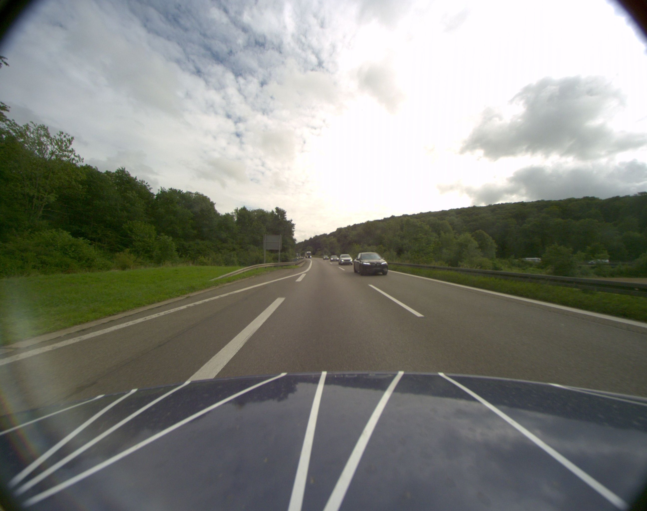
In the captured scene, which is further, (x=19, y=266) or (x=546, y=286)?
(x=19, y=266)

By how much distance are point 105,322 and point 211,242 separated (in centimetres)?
4845

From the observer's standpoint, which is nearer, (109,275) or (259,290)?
(259,290)

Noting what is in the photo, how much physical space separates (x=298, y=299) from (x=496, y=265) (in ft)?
210

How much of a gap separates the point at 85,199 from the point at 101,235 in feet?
18.7

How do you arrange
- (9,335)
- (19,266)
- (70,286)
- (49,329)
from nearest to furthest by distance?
(9,335), (49,329), (70,286), (19,266)

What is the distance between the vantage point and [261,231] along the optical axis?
58.1 metres

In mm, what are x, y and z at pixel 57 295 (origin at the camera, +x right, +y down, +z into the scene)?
(-10065, 1415, 8557)

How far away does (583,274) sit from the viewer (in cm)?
7372

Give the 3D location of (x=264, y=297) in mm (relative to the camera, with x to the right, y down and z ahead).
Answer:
(-2503, 1648, 9508)

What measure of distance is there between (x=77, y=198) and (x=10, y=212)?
53.8ft

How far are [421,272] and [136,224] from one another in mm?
46733

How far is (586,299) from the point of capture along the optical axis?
6074 mm

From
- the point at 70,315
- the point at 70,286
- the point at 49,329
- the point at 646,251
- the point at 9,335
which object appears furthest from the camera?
the point at 646,251

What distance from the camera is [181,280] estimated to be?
1415 centimetres

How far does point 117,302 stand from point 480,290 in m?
13.5

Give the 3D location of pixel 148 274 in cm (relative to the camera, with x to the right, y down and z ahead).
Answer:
(-1241, 115, 1598)

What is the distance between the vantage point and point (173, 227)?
1778 inches

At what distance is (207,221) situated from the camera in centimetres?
5204

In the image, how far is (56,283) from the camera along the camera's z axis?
1064 cm

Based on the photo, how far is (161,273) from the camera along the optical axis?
1664 centimetres

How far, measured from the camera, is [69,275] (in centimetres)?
1348

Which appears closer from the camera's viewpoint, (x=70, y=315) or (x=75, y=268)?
(x=70, y=315)
